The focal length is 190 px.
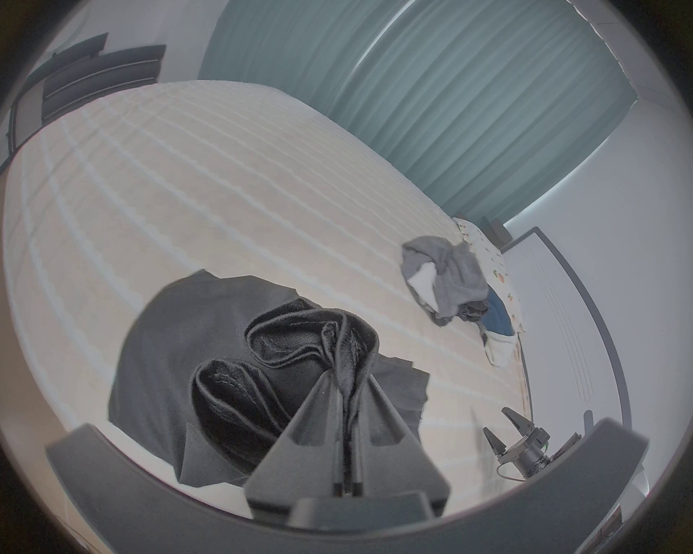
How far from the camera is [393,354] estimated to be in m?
0.293

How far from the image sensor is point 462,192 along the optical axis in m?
1.300

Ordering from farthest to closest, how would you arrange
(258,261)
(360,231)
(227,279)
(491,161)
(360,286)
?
(491,161) > (360,231) > (360,286) > (258,261) > (227,279)

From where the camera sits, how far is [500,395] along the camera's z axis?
1.396ft

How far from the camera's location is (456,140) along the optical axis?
105.4 cm

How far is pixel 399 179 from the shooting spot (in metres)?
0.911

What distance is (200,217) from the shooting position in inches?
8.93

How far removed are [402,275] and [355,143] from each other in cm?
84.4

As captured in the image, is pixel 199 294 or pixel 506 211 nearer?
pixel 199 294

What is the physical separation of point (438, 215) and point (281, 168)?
893 millimetres

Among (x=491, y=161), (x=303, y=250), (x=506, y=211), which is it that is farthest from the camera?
(x=506, y=211)

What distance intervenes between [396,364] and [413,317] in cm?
13.0

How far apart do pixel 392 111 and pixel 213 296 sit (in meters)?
1.577

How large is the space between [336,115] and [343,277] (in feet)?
4.953

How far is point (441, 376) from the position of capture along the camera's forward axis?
32.8 cm

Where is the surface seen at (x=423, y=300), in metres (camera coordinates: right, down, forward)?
(0.169, 0.053, 0.392)

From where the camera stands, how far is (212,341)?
0.515ft

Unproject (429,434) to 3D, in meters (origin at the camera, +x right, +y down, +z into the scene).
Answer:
(0.142, 0.268, 0.243)

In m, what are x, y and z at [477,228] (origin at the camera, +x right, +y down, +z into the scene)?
(0.853, -0.314, 1.041)

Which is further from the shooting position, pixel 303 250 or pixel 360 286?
pixel 360 286

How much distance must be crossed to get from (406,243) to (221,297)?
0.440 metres

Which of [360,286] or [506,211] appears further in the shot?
[506,211]

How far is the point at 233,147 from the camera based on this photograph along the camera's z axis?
0.340 m
